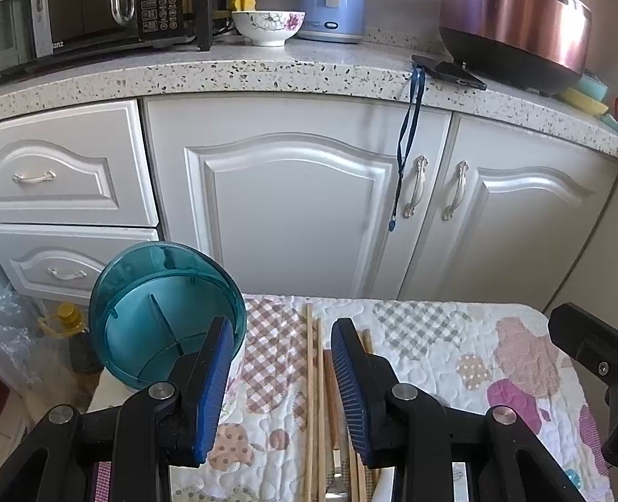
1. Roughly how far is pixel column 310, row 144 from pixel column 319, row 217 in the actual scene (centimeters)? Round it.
Around 13 cm, point to point.
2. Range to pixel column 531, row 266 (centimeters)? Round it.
Close to 64 cm.
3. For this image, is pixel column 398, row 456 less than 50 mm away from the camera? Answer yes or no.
No.
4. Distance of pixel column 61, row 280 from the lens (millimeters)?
Maybe 586 mm.
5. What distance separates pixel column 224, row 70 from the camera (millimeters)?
That's 374 mm.
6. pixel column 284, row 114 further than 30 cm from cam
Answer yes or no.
Yes.
